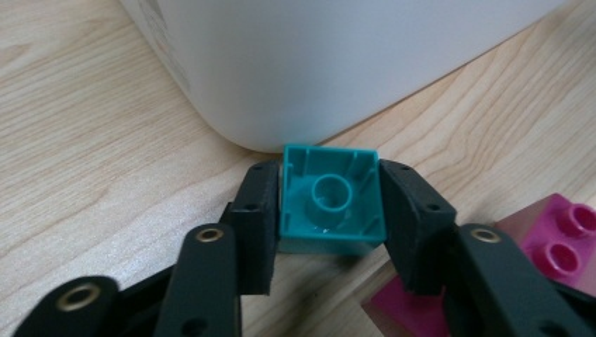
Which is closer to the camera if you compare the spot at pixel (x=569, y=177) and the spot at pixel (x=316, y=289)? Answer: the spot at pixel (x=316, y=289)
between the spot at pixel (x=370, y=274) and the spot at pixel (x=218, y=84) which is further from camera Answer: the spot at pixel (x=370, y=274)
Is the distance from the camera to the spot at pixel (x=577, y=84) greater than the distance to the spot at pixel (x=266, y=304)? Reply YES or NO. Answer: YES
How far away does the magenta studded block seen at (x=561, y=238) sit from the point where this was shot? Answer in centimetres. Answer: 8.7cm
